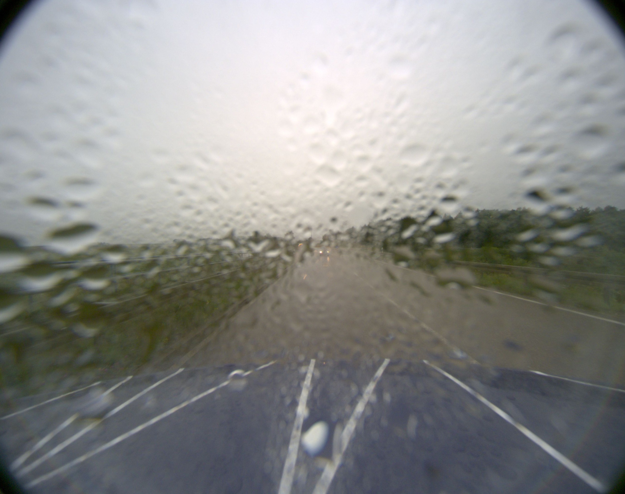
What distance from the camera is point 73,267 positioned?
5.98m

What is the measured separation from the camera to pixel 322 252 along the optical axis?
40.4m

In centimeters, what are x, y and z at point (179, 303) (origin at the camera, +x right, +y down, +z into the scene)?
(-270, 108, 443)

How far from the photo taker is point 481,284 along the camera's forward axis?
8.49 metres

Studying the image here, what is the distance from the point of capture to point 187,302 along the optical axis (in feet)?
15.3

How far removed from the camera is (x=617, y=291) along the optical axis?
474 cm

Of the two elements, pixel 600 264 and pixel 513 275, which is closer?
pixel 513 275

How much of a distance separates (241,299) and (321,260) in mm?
19916

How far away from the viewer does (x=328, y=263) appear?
21986mm

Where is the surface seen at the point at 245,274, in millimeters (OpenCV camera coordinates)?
(-2678, 983, 8643)

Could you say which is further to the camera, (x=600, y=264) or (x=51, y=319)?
(x=600, y=264)

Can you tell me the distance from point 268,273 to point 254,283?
365cm

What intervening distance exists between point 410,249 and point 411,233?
7.25 feet

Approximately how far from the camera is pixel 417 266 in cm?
1481

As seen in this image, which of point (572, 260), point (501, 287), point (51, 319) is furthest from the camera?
point (572, 260)

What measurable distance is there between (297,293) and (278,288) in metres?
1.30

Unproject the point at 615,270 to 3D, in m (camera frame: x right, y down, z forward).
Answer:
(13.60, 0.94, 9.89)

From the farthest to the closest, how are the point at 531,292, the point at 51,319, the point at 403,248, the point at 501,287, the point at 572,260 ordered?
1. the point at 572,260
2. the point at 403,248
3. the point at 501,287
4. the point at 531,292
5. the point at 51,319

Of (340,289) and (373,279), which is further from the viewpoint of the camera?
(373,279)

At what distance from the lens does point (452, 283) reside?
9.47m

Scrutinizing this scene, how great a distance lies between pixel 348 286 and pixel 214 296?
512 cm

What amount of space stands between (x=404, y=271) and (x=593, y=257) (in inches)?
334

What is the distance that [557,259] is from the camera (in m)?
64.6
